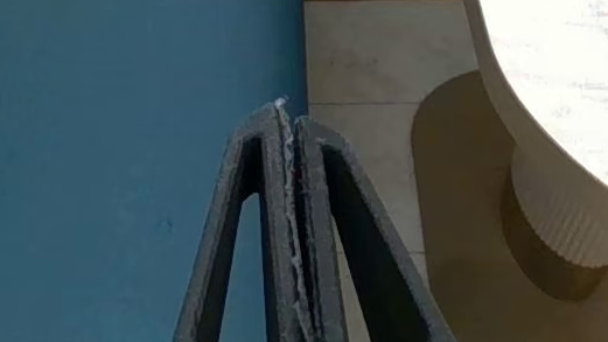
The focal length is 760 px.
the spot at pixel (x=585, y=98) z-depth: 35 cm
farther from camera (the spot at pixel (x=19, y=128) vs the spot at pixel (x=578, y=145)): the spot at pixel (x=19, y=128)
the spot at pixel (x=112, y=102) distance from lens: 69 cm
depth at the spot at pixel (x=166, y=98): 69 cm
